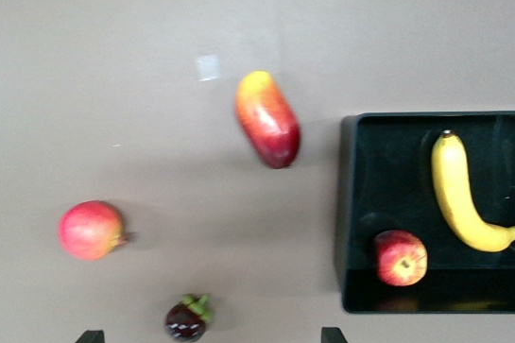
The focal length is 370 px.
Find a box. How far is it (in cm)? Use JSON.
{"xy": [344, 214], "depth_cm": 45.4}
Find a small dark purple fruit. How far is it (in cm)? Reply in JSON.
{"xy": [188, 318], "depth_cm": 52.2}
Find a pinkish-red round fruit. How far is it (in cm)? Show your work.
Pixel: (91, 230)
Opposite edges: (63, 247), (120, 212)
Apparent span = √((120 − 63)² + (247 − 212)²) = 67 px
Real span ≈ 8.6 cm
Depth = focal length × real span / apparent span = 370 × 8.6 / 67 = 47.5 cm
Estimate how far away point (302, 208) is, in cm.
51.9
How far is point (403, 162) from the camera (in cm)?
49.4
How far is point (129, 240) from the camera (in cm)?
54.2
